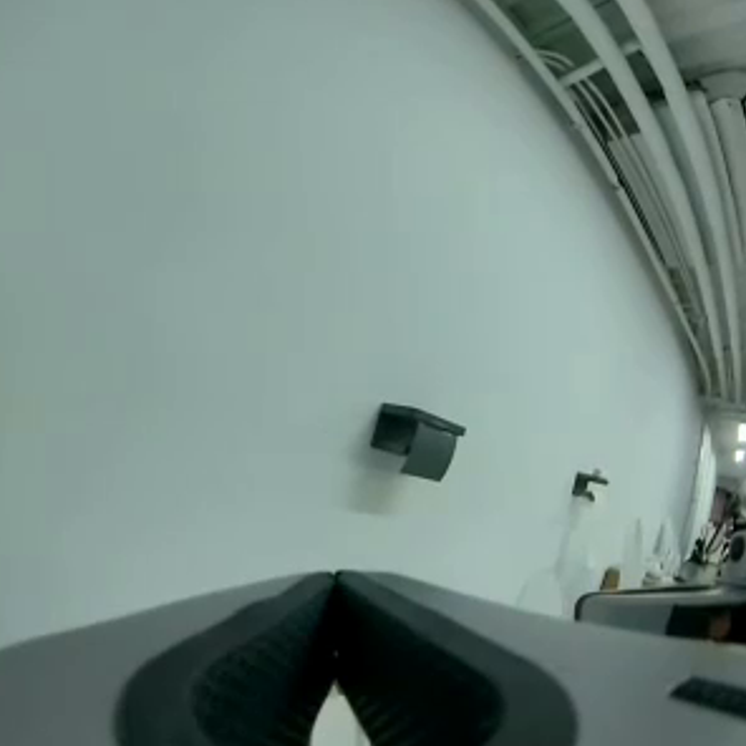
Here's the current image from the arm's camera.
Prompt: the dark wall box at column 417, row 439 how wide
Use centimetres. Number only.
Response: 12

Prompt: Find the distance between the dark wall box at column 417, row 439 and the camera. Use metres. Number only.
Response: 0.73

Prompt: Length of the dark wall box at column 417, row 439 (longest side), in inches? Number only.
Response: 7

